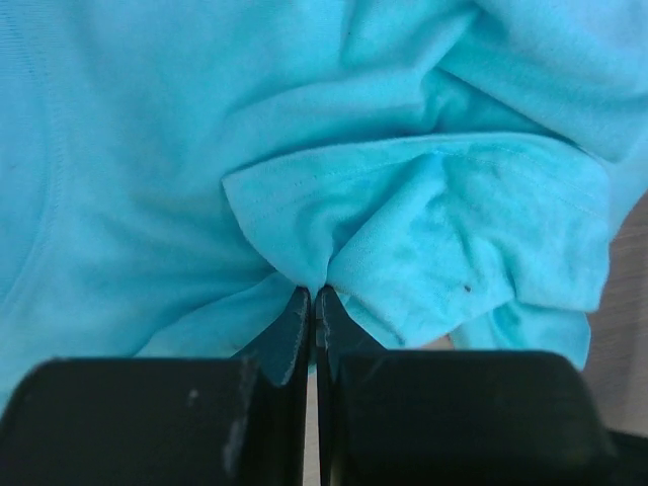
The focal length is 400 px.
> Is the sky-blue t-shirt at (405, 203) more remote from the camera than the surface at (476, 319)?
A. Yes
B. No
B
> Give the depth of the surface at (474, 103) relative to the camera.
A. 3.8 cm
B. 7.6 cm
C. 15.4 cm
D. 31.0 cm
C
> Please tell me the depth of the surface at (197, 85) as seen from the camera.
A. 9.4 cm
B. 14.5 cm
B
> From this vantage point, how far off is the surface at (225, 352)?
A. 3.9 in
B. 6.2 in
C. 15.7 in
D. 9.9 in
B
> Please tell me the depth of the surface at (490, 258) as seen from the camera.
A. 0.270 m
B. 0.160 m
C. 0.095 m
B
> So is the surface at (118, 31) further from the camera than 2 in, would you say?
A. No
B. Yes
B
